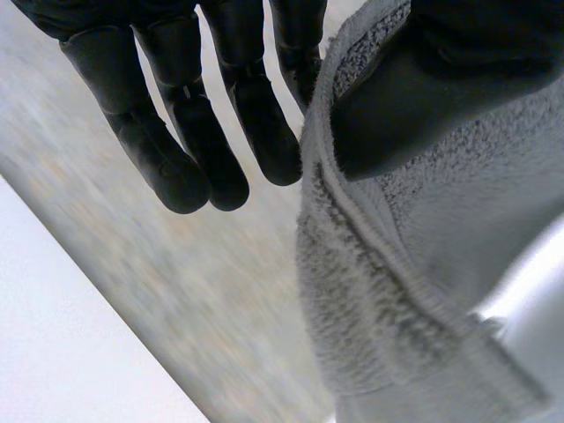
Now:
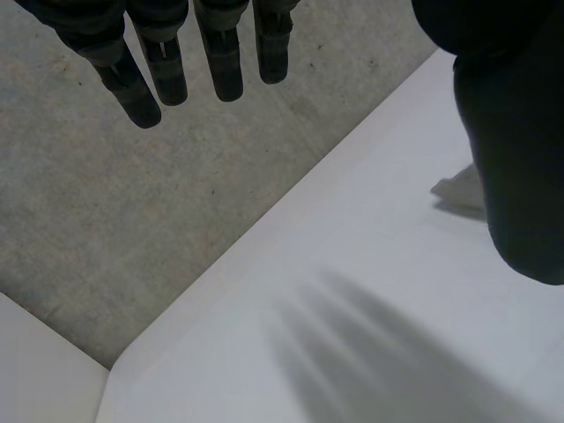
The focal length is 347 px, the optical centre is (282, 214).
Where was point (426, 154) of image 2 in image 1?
out of view
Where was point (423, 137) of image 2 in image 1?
out of view
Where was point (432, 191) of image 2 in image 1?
out of view
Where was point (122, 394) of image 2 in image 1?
out of view
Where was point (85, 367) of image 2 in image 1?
out of view
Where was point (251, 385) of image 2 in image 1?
out of view
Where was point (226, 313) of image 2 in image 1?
out of view
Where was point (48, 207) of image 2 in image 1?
[224, 304]
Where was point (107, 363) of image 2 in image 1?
out of view
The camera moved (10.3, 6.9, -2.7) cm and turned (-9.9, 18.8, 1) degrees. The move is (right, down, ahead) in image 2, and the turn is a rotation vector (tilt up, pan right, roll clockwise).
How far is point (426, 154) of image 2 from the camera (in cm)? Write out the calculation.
In image 1: out of view, so can't triangulate
Depth ≈ 42.8 cm
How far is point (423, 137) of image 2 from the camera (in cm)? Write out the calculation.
In image 1: out of view, so can't triangulate
Depth ≈ 47.0 cm
